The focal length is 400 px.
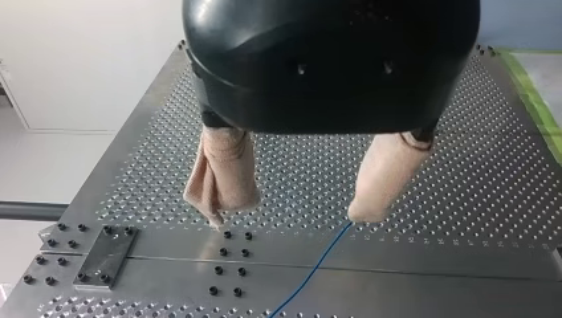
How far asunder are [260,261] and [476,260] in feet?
0.94

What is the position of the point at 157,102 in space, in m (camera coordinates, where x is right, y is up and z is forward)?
(-0.273, 0.146, 0.857)

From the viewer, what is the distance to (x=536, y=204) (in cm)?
61.2

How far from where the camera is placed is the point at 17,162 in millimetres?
1761

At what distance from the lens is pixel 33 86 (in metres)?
1.77

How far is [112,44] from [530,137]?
4.854 feet

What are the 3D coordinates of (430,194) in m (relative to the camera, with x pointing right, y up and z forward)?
(0.227, -0.036, 0.634)

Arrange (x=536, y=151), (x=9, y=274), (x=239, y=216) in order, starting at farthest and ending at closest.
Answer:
(x=9, y=274), (x=536, y=151), (x=239, y=216)

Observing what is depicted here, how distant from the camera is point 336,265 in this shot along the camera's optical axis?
0.54m

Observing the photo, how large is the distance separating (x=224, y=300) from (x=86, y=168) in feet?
4.77

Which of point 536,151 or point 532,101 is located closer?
point 536,151

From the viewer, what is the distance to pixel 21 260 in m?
1.39

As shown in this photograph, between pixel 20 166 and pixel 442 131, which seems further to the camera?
pixel 20 166

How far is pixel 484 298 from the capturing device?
0.49m

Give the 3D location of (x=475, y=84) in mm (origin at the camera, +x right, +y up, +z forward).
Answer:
(420, 194, 895)

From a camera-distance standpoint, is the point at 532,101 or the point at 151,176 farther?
the point at 532,101

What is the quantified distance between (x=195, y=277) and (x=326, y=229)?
194mm

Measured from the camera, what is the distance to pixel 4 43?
1.65 m

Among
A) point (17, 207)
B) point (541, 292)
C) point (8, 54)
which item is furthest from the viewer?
point (8, 54)

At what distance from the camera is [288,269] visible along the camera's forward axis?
53.2 centimetres

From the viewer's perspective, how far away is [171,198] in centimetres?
63.9

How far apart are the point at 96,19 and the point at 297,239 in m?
1.37

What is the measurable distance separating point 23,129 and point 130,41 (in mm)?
820
